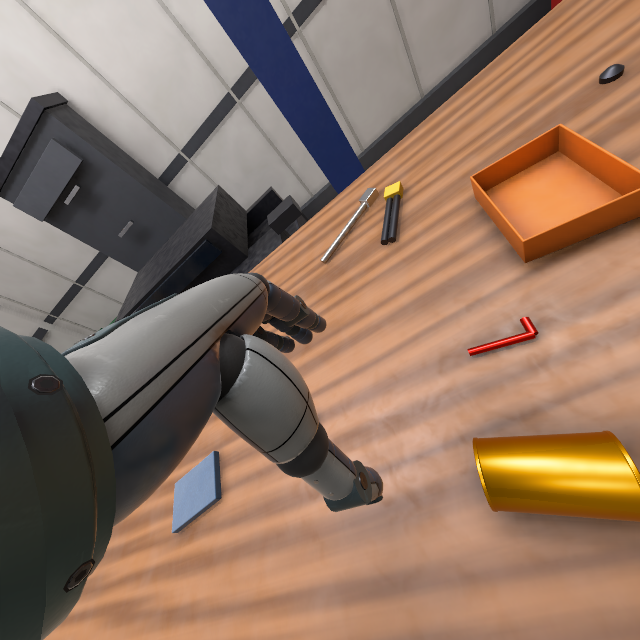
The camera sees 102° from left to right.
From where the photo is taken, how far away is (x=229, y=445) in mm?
526

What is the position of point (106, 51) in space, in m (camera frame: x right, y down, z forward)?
(-1.361, -1.712, 1.638)

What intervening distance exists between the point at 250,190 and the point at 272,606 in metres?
2.654

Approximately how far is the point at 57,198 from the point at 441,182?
256.0 centimetres

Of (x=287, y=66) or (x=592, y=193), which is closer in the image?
(x=592, y=193)

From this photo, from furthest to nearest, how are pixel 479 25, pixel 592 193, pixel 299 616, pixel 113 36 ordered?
pixel 479 25, pixel 113 36, pixel 592 193, pixel 299 616

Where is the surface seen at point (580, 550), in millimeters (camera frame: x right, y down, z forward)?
(216, 191, 213)

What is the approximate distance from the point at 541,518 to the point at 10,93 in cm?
312.7

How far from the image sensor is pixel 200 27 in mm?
1649

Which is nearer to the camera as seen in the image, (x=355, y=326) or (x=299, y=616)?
(x=299, y=616)

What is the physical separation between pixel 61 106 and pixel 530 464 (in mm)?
2840

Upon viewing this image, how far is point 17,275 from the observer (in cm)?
248.9

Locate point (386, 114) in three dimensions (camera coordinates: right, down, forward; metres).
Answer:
(0.567, -1.752, 2.190)

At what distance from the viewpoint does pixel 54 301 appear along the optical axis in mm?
2756

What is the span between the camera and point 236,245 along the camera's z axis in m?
1.588

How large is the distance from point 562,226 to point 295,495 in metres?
0.501

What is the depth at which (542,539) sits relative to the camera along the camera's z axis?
0.228 meters

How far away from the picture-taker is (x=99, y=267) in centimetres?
259.0

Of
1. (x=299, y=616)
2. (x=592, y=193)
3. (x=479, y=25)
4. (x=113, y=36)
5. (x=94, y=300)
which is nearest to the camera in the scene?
(x=299, y=616)

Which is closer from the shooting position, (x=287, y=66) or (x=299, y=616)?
(x=299, y=616)

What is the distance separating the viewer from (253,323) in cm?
10.3

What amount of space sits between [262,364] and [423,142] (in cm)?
73.9

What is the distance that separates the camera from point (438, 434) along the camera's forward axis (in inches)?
12.34
